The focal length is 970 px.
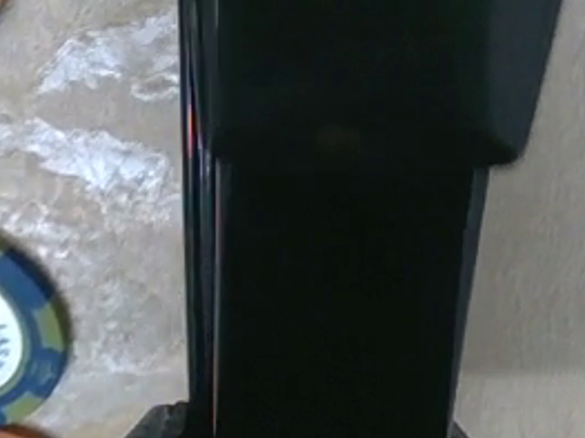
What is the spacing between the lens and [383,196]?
0.082 m

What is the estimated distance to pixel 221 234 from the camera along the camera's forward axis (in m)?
0.085

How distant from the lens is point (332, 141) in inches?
3.06

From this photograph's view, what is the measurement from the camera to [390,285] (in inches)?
3.41

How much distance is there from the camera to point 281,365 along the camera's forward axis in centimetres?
9.0

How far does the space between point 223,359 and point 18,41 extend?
74mm

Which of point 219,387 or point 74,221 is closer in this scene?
point 219,387

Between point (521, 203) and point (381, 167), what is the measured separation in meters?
0.072

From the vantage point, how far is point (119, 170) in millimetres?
151

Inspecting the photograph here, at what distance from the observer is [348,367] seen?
0.091 meters

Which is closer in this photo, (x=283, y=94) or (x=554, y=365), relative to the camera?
(x=283, y=94)

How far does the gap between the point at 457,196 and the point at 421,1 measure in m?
0.018

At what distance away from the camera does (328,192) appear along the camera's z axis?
0.082m

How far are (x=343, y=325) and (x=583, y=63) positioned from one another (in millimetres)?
68

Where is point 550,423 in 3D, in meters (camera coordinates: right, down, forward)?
(0.044, 0.035, 0.161)

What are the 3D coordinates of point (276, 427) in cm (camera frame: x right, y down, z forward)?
(-0.2, 2.1, 9.4)

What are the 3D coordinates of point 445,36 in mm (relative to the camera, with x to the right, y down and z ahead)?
(12, -14, 74)

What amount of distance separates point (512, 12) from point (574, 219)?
77mm

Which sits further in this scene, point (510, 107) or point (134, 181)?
point (134, 181)

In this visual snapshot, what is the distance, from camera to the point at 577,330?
15.3 cm
